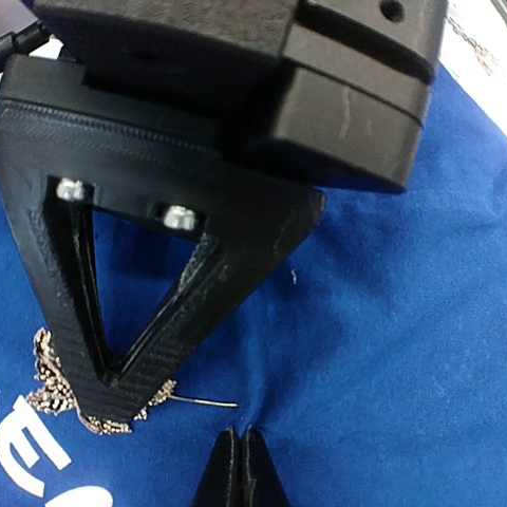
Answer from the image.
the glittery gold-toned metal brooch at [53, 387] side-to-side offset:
6 cm to the left.
